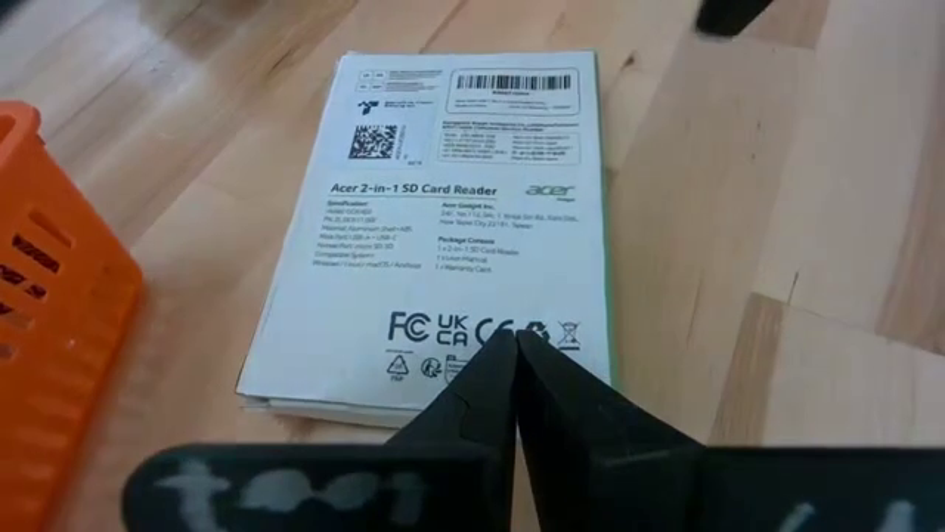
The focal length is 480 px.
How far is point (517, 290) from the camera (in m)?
0.123
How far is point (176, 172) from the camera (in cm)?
16.4
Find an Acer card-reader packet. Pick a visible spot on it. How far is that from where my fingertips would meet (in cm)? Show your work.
Where the fingertips would meet: at (520, 354), depth ≈ 11.0 cm
Acer card-reader packet: at (459, 222), depth ≈ 13.3 cm
Ahead = object depth - fingertip depth = 13.3 - 11.0 = 2.3 cm
Right of the fingertips ≈ -1.5 cm
Down from the fingertips ≈ -3.3 cm
Distance = √(ahead² + right² + down²) = √(2.3² + (-1.5)² + (-3.3)²) = 4.3 cm
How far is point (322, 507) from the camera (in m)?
0.035
